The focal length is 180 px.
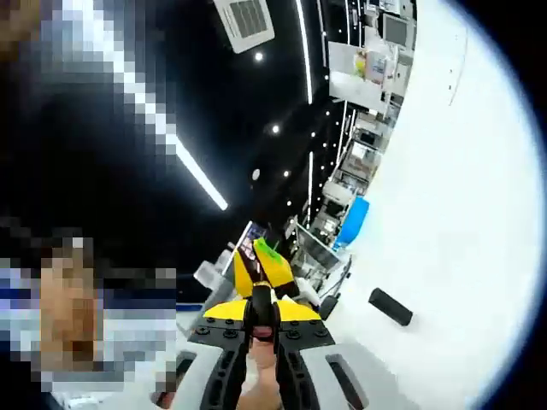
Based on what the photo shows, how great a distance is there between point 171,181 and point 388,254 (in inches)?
109.06

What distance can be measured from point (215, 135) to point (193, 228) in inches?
68.81

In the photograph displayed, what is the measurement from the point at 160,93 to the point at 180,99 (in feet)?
1.10

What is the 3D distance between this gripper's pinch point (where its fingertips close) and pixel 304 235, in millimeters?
641

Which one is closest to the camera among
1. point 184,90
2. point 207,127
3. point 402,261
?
point 402,261

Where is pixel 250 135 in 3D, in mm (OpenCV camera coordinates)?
(-288, -1538, 3238)

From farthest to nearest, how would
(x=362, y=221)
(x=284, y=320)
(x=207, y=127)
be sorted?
(x=207, y=127) > (x=362, y=221) > (x=284, y=320)

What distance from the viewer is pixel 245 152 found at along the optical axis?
3361mm

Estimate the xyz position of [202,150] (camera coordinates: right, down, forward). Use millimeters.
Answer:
(-996, -1020, 2614)

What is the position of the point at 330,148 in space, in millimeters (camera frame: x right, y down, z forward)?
(2017, -2090, 5111)

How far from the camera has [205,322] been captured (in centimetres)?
7.8

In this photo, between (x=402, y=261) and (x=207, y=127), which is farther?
(x=207, y=127)

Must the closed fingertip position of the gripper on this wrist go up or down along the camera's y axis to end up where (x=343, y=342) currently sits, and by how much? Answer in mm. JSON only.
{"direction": "down", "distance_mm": 160}

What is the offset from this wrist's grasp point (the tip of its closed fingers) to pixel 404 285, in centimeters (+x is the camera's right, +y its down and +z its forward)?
(15.7, 3.0, 3.0)

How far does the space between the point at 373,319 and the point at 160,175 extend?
8.903ft

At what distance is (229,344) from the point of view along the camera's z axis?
6.3 cm

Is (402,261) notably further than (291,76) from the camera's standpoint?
No

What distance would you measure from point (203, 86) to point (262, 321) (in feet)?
9.18

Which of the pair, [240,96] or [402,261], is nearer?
[402,261]

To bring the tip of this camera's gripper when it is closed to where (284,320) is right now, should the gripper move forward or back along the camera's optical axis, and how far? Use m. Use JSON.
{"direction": "back", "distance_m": 0.045}

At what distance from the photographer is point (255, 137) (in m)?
3.35

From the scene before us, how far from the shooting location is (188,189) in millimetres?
2738

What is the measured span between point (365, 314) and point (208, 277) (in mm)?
2714

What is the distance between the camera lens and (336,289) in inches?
22.20

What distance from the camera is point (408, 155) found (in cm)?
37.7

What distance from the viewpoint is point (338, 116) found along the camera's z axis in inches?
194.78

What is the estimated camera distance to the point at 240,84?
2421mm
